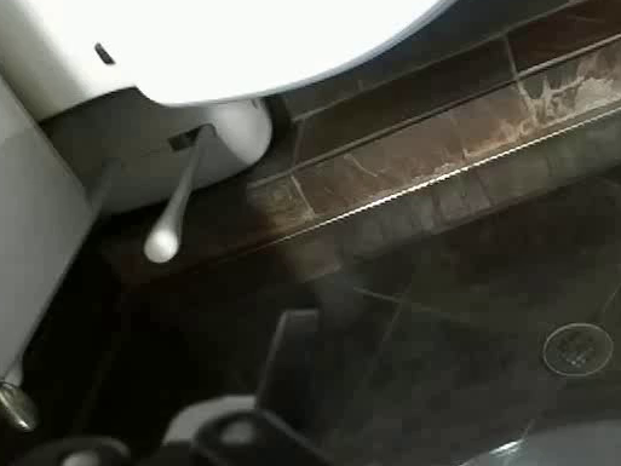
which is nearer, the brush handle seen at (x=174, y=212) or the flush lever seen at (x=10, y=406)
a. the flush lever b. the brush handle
a.
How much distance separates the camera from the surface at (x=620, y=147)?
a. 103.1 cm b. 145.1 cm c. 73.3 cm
a.
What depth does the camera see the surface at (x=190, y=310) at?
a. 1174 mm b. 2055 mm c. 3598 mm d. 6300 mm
a.
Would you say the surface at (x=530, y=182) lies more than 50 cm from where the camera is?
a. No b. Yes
b.
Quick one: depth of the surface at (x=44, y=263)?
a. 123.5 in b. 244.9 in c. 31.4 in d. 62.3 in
c.
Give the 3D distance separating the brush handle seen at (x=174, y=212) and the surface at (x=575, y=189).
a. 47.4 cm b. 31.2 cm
a.
